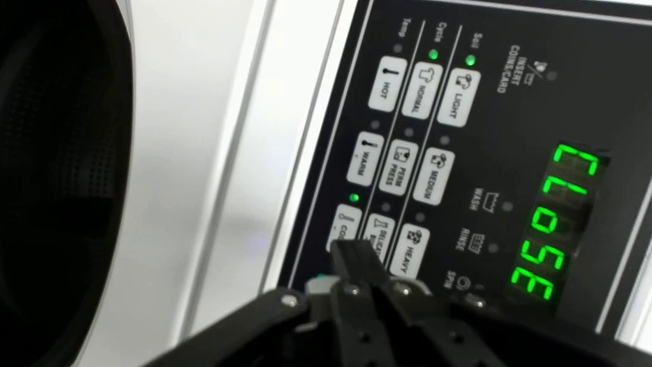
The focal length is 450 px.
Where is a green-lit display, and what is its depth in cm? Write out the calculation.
Location: (576, 168)
Edge pixels: (530, 296), (583, 147)
Apparent size = sqrt((583 - 530)^2 + (296 - 147)^2) = 158 px
Actual size: about 6.1 cm
Depth = focal length * actual size / apparent size = 450 * 6.1 / 158 = 17.4 cm
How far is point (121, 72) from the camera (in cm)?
29.4
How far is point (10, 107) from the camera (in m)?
0.591
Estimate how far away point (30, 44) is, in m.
0.565
